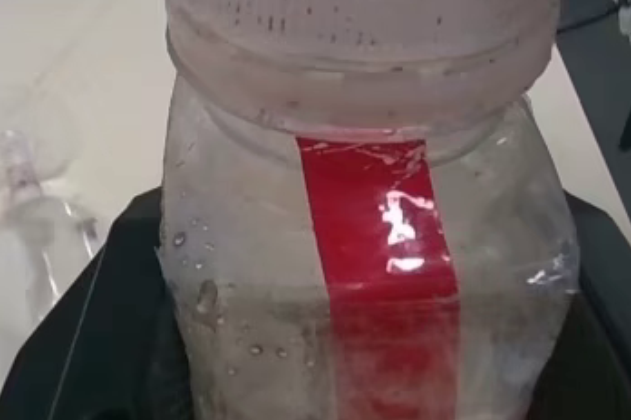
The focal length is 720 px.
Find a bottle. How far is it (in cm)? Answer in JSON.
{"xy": [368, 239], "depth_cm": 6.1}
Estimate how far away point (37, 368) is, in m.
0.06
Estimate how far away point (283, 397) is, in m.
0.07
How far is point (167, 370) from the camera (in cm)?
6.4
